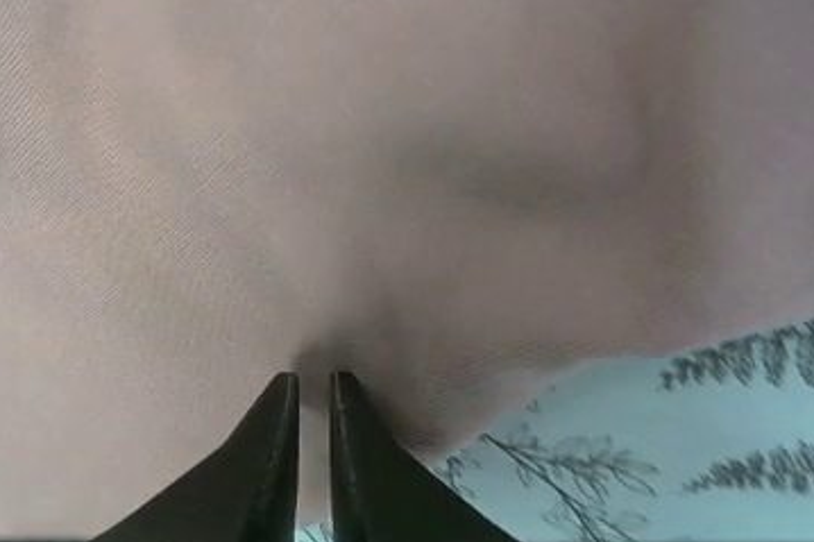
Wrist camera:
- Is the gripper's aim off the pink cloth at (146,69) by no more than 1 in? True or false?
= False
